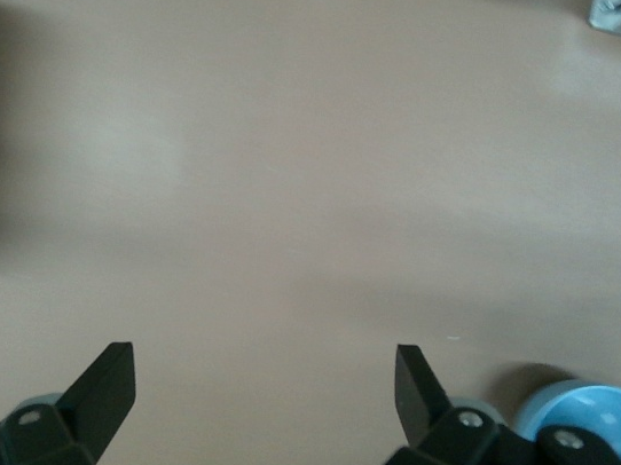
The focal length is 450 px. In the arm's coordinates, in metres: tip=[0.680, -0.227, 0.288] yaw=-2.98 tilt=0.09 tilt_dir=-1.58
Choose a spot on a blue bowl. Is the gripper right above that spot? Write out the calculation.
Blue bowl: pixel (613, 412)
Spot straight below the gripper: (278, 265)
Error right in the image ≈ 0.324 m
Error up in the image ≈ -0.148 m
Image right, in the arm's axes = (cos(yaw), sin(yaw)) = (cos(-2.98), sin(-2.98)) = (-0.987, -0.161)
Image up, in the arm's axes = (-sin(yaw), cos(yaw)) = (0.161, -0.987)
Move = error right × image right + error up × image up = 0.324 × (-0.987, -0.161) + (-0.148) × (0.161, -0.987) = (-0.344, 0.094) m
Target = tip + move = (0.680, -0.227) + (-0.344, 0.094) = (0.336, -0.133) m
Length of the move = √((-0.344)² + 0.094²) = 0.357 m
Lined up (within 0.02 m)? 0.357 ≥ 0.02, so no
